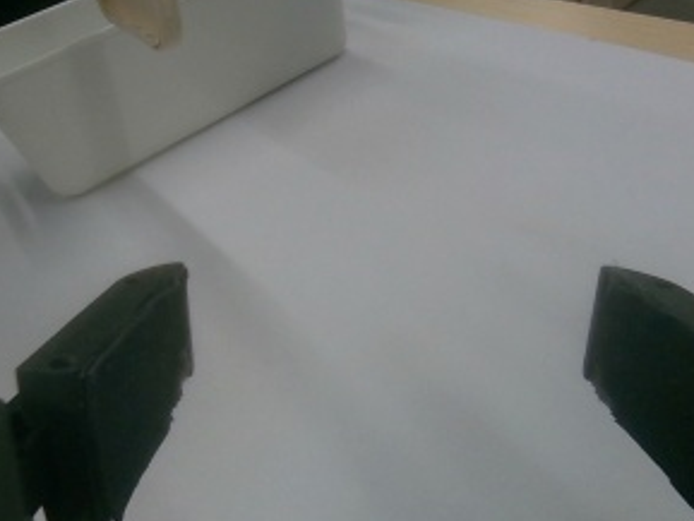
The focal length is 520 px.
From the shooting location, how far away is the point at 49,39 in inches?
14.92

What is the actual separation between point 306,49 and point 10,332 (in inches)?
11.41

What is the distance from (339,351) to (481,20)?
0.338 metres

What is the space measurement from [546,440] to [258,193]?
0.218m

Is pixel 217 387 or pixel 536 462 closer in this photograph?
pixel 536 462

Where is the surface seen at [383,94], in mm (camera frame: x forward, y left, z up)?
(386, -27, 123)

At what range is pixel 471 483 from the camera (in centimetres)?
19.0

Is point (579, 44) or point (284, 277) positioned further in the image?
point (579, 44)

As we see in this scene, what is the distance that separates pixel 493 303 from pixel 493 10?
1.232 ft

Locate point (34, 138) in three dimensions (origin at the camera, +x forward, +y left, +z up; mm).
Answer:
(326, 198, 78)

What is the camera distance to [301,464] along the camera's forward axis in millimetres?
207

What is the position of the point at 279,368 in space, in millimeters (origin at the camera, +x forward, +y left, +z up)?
(239, 31, -49)

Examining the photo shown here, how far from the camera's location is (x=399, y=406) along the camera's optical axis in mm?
216

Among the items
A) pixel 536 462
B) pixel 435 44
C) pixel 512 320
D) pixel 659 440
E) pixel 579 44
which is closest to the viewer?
pixel 659 440

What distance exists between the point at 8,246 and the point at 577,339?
347 millimetres

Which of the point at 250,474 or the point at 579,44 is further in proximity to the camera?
the point at 579,44

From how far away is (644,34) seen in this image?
419 millimetres

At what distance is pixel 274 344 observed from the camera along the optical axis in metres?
0.249

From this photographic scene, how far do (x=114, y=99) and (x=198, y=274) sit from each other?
144 millimetres

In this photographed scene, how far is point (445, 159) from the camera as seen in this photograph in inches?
12.61

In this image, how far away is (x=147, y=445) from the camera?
7.9 centimetres

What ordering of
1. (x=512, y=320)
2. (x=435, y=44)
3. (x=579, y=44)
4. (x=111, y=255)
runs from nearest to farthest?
(x=512, y=320) < (x=111, y=255) < (x=579, y=44) < (x=435, y=44)

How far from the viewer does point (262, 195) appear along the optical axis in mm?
330
